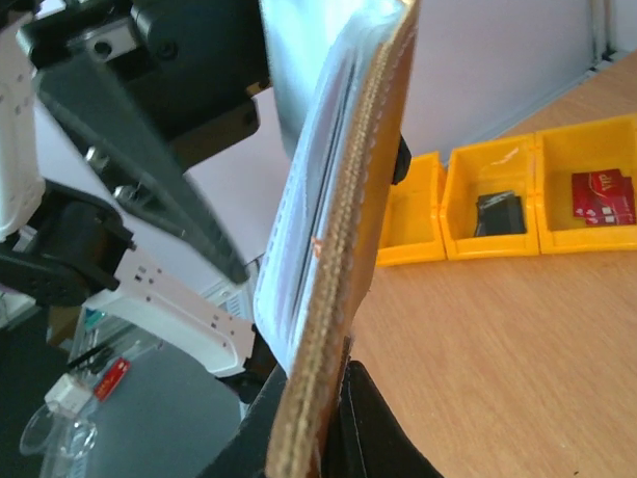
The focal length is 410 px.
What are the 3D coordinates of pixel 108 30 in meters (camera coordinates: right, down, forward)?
(-0.069, -0.069, 0.133)

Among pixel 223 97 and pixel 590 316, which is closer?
pixel 223 97

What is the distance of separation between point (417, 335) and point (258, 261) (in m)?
0.391

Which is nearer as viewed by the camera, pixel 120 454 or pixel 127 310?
pixel 127 310

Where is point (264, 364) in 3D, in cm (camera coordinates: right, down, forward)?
(-6.7, 15.6, 51.0)

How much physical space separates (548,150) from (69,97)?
629 mm

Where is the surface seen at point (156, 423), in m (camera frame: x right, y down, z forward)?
(-0.283, 0.322, 0.708)

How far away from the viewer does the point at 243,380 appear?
507 millimetres

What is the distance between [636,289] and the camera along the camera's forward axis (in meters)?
0.468

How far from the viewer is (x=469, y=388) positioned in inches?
19.44

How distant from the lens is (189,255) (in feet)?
2.628

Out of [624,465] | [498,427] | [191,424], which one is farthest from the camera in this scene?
[191,424]

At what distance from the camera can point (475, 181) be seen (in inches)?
26.31

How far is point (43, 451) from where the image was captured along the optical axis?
0.711 m

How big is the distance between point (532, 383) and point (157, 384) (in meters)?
0.635

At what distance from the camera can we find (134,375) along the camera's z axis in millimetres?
817

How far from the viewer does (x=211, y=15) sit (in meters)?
0.142

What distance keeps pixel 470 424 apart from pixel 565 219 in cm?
30.5

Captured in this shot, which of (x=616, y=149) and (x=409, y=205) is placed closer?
(x=616, y=149)

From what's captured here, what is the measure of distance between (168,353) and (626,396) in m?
0.730

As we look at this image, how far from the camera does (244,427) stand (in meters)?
0.063

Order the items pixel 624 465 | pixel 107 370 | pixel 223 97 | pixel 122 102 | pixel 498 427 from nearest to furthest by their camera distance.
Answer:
pixel 122 102 < pixel 223 97 < pixel 624 465 < pixel 498 427 < pixel 107 370

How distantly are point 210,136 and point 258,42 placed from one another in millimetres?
45
